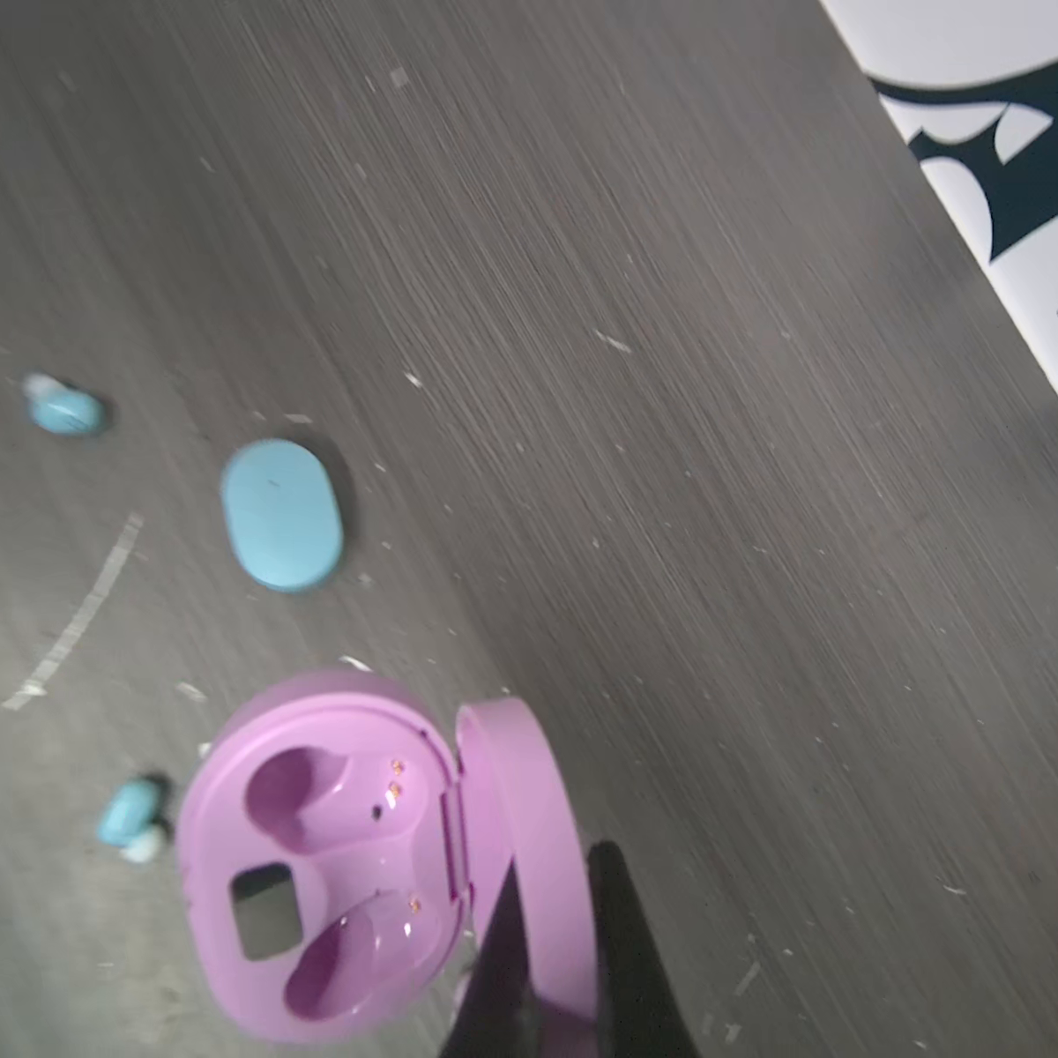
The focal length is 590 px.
If the pink oval charging case near (331, 787) were pushed to the blue oval case near (279, 494), would it move closer to the viewer or farther from the viewer? -> farther
Considering only the image's vertical axis, to reach the pink oval charging case near (331, 787), which way does the blue oval case near (279, 494) need to move? -> down
Holding the camera still, in which sideways direction must the pink oval charging case near (331, 787) be moved to be centred in the image? -> right
For horizontal centring in the photo, must the blue oval case near (279, 494) travel left or right? -> right
